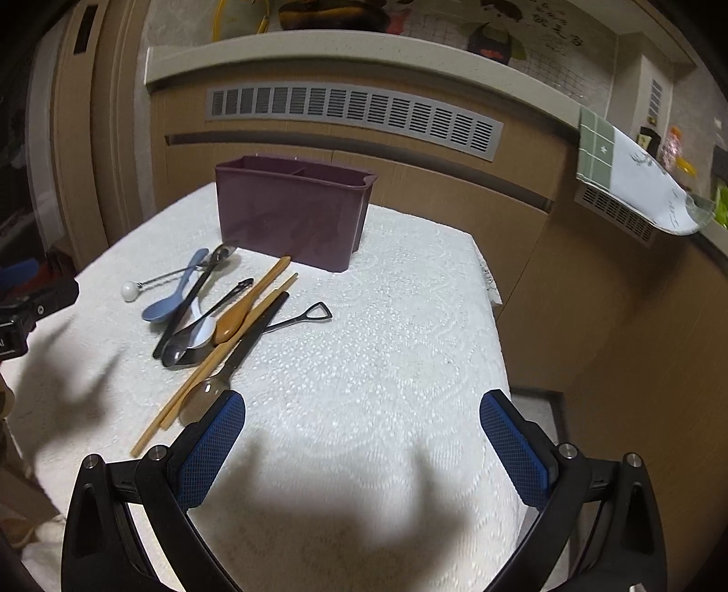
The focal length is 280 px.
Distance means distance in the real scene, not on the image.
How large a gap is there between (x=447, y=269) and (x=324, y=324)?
0.666 ft

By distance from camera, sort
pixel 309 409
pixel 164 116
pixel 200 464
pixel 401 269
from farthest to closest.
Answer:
1. pixel 164 116
2. pixel 401 269
3. pixel 309 409
4. pixel 200 464

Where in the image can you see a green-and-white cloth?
(637,178)

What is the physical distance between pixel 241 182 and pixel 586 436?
102.0 cm

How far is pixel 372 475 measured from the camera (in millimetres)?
158

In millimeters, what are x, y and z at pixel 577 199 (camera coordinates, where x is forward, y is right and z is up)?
(407, 432, 221)

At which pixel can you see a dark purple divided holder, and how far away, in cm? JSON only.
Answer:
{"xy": [291, 219], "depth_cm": 28.8}

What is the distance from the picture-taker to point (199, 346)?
194mm

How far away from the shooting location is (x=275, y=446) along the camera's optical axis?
6.41 inches

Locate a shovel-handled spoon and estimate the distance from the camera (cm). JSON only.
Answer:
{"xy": [303, 319], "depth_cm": 25.3}

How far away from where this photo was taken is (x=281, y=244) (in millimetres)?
314

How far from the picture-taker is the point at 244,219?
0.302m

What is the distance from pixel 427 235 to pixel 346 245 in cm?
19.6

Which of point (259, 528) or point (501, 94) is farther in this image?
point (501, 94)

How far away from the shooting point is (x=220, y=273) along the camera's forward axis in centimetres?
28.7

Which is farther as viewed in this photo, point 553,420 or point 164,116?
point 553,420

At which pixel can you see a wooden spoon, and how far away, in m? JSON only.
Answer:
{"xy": [248, 305], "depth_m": 0.248}

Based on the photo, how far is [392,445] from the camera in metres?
0.178

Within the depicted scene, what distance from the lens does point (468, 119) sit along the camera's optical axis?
379mm

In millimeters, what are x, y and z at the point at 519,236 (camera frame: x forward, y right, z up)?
(489, 318, 148)

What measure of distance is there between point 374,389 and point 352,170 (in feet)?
0.830

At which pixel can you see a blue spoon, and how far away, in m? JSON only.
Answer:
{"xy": [171, 298], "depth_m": 0.232}
